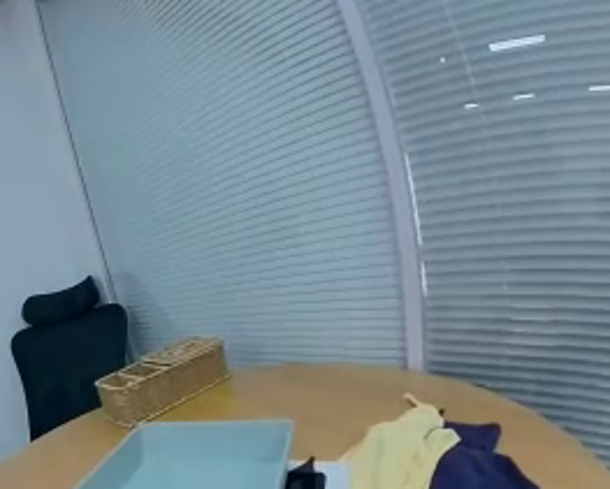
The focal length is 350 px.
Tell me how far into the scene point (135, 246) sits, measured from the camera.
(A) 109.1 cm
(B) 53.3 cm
(A)

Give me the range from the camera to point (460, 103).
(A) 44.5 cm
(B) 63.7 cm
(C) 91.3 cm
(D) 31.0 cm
(B)

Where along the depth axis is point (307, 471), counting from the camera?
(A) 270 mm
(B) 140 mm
(A)

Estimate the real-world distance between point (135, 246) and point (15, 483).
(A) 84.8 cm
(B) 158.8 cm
(A)

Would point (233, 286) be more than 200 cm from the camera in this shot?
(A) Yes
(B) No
(B)

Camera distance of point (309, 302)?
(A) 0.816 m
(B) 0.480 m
(A)

